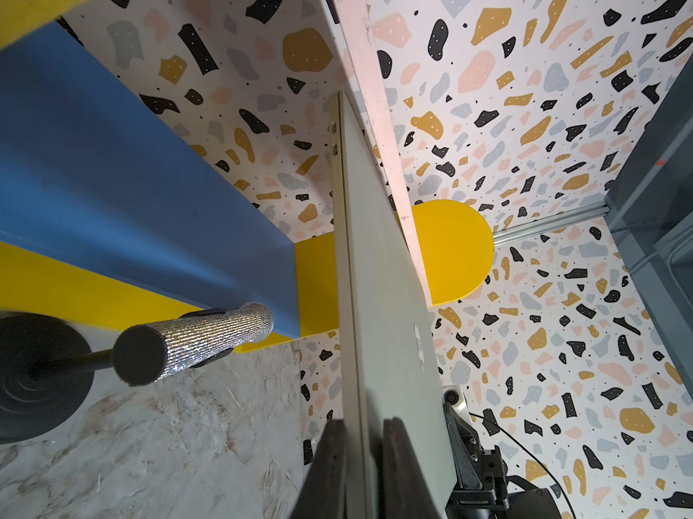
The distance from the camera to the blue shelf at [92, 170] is 11 in.
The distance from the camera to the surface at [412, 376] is 6 in.
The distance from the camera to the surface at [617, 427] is 24 in.
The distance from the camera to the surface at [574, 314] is 28 in.
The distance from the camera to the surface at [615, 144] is 23 in.
